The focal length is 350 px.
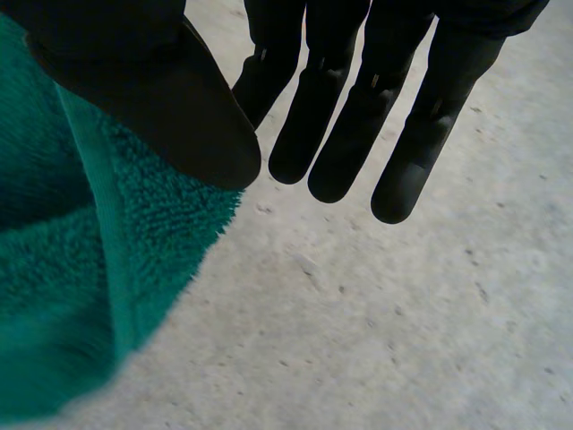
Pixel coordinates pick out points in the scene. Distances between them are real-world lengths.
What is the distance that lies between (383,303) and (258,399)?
0.258 meters

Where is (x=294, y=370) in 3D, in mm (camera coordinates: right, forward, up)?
(17, 555, -250)

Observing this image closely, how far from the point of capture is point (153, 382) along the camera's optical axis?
0.515 meters

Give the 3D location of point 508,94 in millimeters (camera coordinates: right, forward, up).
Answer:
(507, 788, 265)

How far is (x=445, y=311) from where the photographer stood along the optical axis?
2.055 feet

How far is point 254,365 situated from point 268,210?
25.0 centimetres

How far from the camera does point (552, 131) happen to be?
0.785 m

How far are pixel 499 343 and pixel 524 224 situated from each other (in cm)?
24.6

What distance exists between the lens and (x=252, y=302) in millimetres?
569

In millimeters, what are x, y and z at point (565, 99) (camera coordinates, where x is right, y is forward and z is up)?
(660, 818, 263)

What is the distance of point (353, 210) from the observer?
2.105 feet

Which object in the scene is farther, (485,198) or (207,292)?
(485,198)

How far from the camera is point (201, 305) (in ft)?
1.817

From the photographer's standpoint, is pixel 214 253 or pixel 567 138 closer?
pixel 214 253

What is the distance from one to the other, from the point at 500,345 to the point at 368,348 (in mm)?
255

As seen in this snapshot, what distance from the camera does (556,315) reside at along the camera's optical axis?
664 mm

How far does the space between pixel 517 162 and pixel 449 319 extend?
37.9cm

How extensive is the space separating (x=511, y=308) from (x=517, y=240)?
135mm

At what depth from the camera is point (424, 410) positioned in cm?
57.5

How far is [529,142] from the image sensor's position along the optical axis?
763 millimetres
